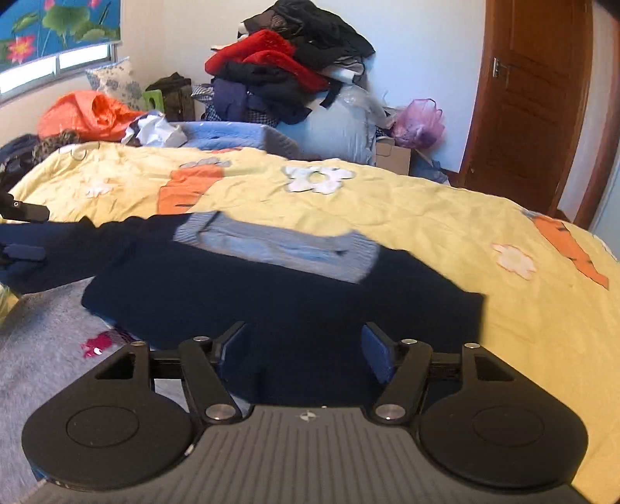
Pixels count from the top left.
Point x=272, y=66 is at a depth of 119.7cm.
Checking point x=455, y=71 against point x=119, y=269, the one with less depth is point x=119, y=269.
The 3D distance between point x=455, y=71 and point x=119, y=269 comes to 211.5cm.
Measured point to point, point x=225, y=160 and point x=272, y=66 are 108.6cm apart.
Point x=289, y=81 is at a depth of 125.8cm.
